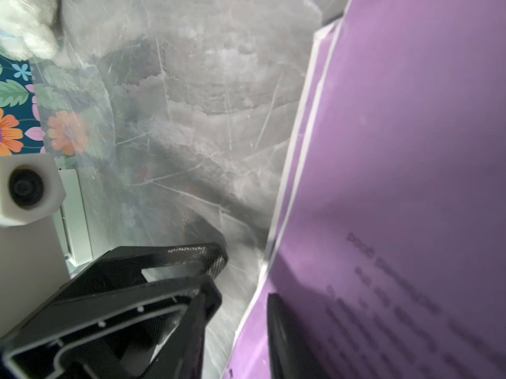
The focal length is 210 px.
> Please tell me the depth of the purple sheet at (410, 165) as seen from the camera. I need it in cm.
6.7
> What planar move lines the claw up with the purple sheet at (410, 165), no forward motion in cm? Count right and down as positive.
(+5.7, -6.3)
